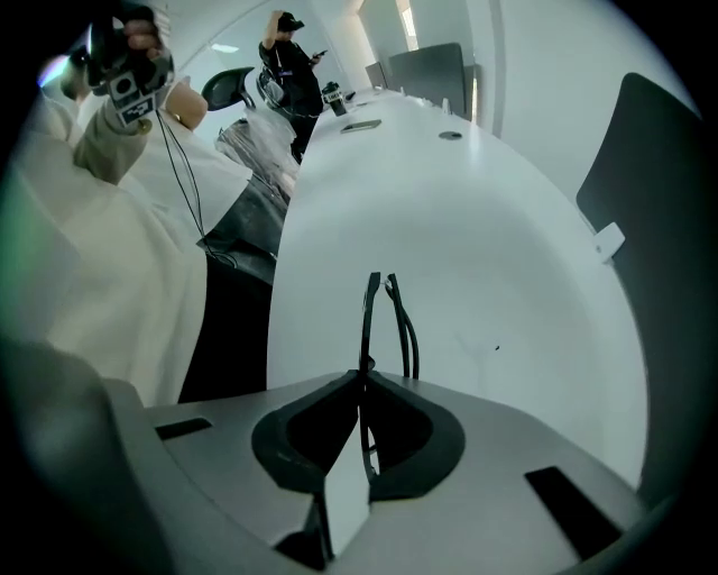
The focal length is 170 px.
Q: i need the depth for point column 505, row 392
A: 13.2 centimetres
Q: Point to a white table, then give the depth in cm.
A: column 494, row 212, 21.4 centimetres
